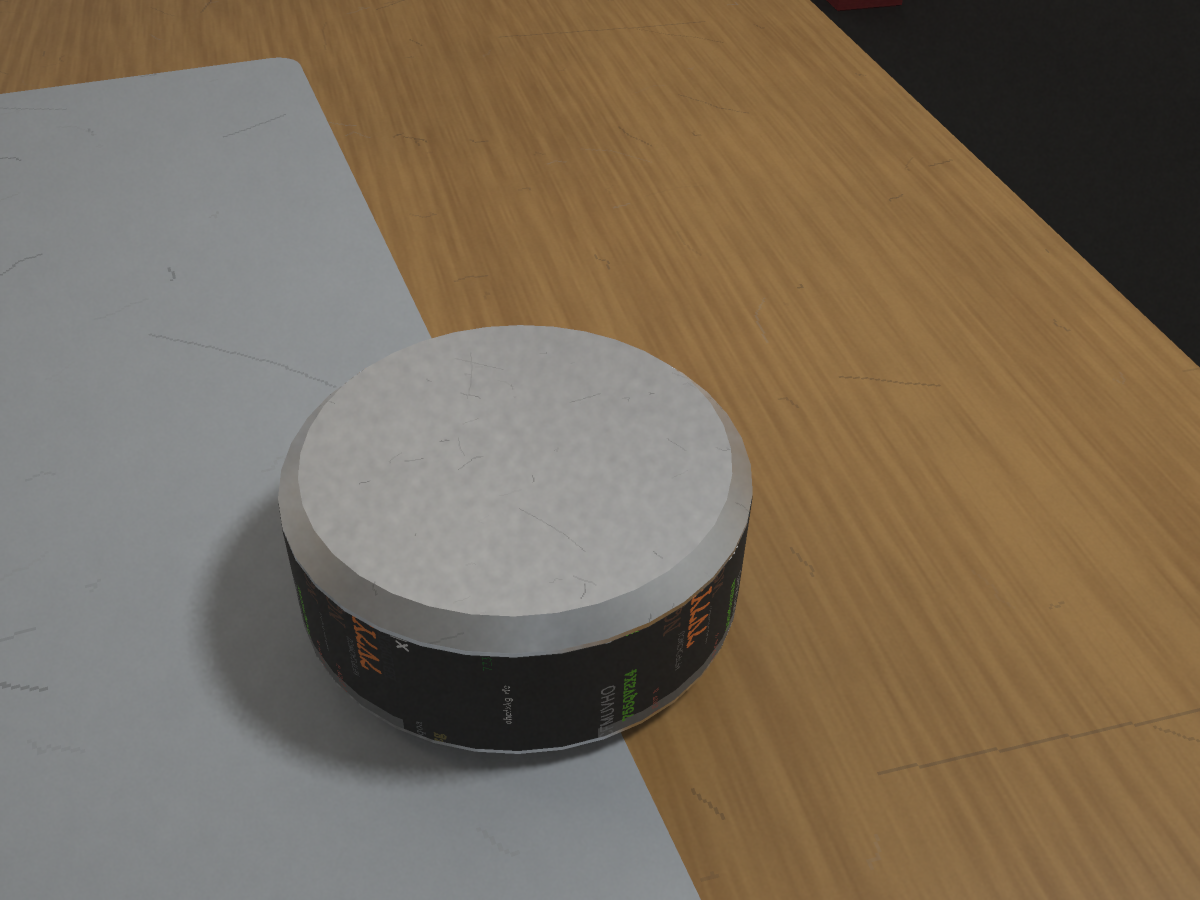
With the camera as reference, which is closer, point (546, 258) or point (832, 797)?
point (832, 797)

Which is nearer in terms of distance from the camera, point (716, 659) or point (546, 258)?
point (716, 659)

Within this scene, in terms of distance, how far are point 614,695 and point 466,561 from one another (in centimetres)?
3.3

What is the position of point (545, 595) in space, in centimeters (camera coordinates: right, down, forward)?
(-0.9, 2.3, 18.5)

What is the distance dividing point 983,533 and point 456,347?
0.12 meters

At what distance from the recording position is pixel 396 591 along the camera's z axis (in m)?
0.18

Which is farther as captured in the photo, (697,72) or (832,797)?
(697,72)

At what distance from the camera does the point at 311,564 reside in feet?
0.63

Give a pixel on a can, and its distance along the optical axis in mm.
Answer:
(516,536), 194 mm

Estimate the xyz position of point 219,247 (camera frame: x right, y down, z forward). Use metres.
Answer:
(-0.105, -0.056, 0.323)

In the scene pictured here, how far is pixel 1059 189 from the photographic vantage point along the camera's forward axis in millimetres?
2095

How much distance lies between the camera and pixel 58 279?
31.0 cm

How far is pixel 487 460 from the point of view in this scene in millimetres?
208

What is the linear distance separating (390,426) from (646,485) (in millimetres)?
49

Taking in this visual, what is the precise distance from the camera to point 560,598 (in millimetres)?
184

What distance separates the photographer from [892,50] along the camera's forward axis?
253.7 cm

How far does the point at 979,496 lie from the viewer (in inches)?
10.04

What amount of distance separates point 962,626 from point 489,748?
9.5 cm
